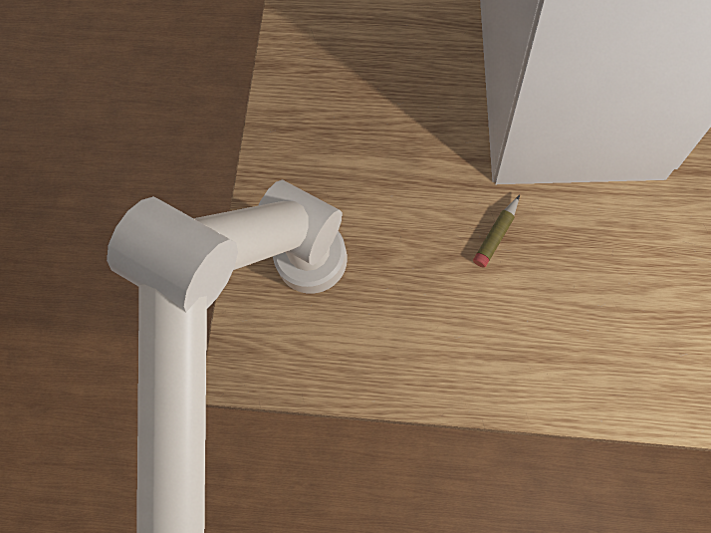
**Question:** Report the depth value at the marker at (496, 234). I need it in millimeters.
**Answer:** The marker at (496, 234) lies at roughly 822 mm from the camera.

**Question:** Would you say the spot at (513, 124) is behind the spot at (196, 37), depth-wise, from the camera's view?
**Answer:** No

**Question:** Given the spot at (344, 278) and the spot at (141, 405), return the one closer to the camera.
**Answer:** The nearer to the camera, of the spot at (344, 278) and the spot at (141, 405), is the spot at (141, 405).

